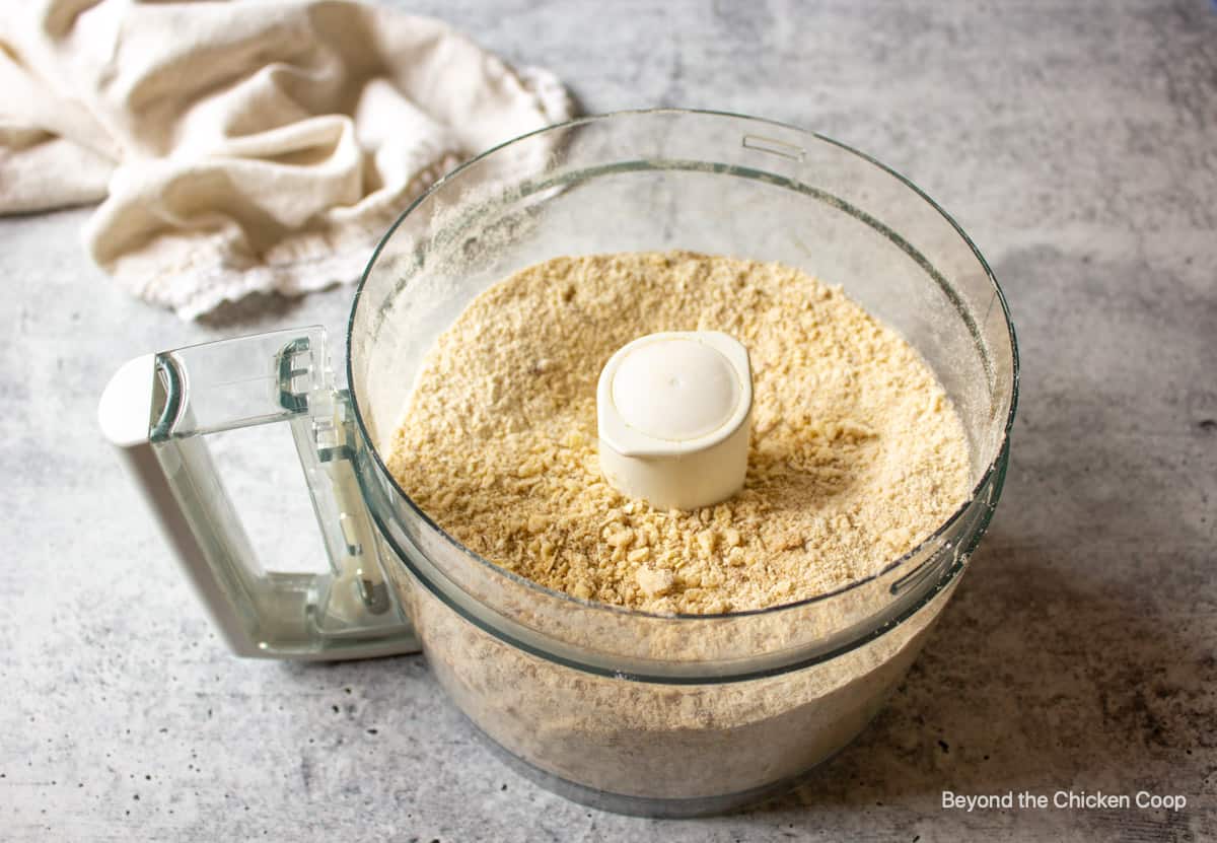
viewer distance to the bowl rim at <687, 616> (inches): 19.9
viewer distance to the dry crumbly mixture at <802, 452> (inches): 23.6
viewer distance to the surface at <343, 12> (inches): 31.2
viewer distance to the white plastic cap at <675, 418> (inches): 22.3
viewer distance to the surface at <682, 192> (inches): 27.3
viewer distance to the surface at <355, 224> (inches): 30.0
